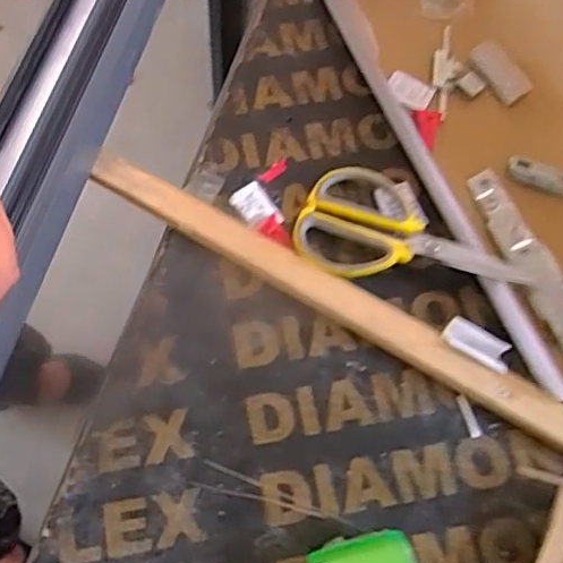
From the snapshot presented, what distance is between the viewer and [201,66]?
4.763ft

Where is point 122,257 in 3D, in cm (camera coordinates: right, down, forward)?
(-36.0, -5.4, 139.3)

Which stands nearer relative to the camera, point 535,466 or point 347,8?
point 535,466

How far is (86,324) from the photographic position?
131.2 centimetres

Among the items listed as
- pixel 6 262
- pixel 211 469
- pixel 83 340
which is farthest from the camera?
pixel 83 340

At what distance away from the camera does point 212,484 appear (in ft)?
1.42

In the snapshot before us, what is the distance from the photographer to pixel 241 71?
53.3 cm

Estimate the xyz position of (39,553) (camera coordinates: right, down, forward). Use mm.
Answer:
(-160, 177, 411)

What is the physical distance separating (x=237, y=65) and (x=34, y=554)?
406 mm

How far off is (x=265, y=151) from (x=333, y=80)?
0.302 ft

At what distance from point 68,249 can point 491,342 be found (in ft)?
3.68

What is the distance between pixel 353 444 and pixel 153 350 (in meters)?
0.15

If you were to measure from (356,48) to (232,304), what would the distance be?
25.3cm

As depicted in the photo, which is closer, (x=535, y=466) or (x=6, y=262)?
(x=6, y=262)

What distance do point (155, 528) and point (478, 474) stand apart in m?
0.22

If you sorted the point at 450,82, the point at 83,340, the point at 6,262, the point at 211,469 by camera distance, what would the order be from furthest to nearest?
the point at 83,340 > the point at 450,82 > the point at 211,469 > the point at 6,262

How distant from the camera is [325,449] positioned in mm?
448

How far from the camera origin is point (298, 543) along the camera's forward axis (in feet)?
1.41

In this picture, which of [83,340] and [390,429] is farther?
[83,340]

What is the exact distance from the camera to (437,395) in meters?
0.46

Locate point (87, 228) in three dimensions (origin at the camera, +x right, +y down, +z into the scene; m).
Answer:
(-0.450, -0.124, 1.417)

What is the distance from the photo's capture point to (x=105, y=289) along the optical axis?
1.36 meters

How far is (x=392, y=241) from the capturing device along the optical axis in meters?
0.47
